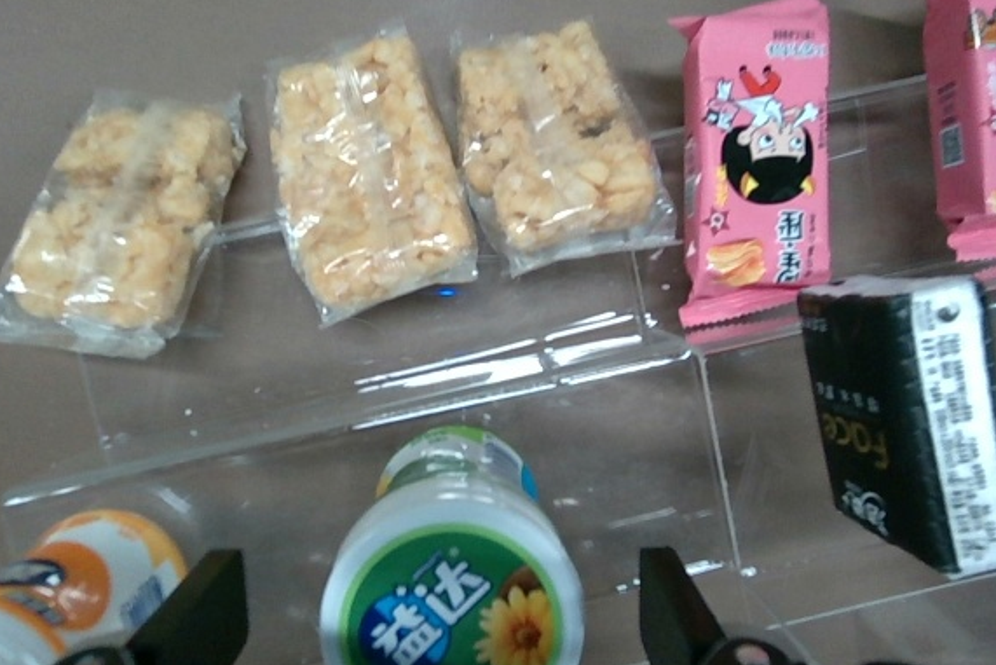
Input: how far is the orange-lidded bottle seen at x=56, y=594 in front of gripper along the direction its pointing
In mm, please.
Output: Roughly 6 millimeters
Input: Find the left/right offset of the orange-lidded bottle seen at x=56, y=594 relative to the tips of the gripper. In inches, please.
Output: Left by 3.8 inches
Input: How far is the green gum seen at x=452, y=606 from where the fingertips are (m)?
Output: Roughly 0.018 meters
